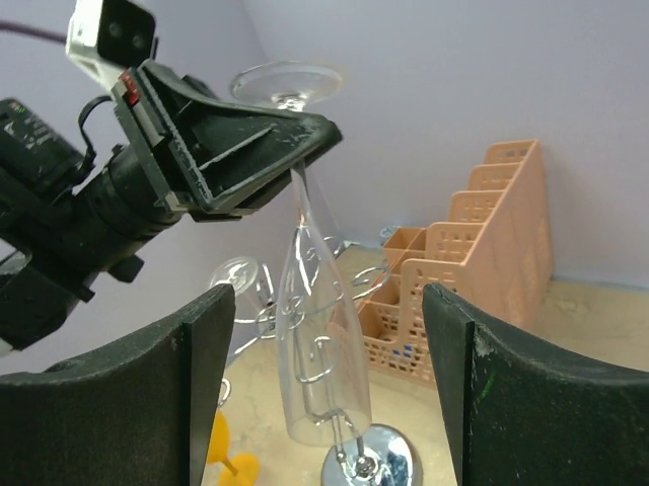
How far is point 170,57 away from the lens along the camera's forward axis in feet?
2.505

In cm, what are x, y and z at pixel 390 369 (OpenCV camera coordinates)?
(10.3, 20.9, 68.8)

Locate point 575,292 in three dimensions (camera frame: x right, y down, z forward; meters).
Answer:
(0.434, 0.078, 0.701)

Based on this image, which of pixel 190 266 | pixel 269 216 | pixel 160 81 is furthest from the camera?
pixel 269 216

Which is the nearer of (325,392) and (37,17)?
(325,392)

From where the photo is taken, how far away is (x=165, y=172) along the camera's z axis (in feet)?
0.767

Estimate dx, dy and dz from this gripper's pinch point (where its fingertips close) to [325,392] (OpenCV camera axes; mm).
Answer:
(-3, 69, 83)

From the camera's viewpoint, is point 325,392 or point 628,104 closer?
point 325,392

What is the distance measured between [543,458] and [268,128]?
20.2cm

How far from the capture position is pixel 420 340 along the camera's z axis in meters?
0.585

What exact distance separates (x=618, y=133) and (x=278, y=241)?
70.8 cm

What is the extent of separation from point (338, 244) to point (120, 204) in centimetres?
90.7

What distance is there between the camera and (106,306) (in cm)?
73.8

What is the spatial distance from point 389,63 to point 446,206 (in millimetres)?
306

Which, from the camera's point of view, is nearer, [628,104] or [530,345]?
[530,345]

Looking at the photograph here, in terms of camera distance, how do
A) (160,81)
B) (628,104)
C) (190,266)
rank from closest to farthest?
1. (160,81)
2. (628,104)
3. (190,266)

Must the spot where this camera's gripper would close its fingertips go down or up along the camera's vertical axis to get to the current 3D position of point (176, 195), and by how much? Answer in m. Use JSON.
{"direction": "up", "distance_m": 0.045}

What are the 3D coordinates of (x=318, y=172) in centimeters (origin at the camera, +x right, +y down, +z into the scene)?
(-3.2, -19.8, 104.1)

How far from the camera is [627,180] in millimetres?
589

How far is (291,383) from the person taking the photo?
23.0cm

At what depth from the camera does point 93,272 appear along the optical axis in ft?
0.931

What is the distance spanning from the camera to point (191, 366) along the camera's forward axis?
104 mm

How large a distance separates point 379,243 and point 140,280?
1.890ft

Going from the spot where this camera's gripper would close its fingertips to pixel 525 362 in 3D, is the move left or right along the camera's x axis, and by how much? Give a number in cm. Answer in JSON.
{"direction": "right", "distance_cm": 3.8}

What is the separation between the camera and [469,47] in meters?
0.620

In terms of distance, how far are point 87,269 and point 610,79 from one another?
65.0 cm

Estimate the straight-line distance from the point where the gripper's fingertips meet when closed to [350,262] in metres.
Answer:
0.899
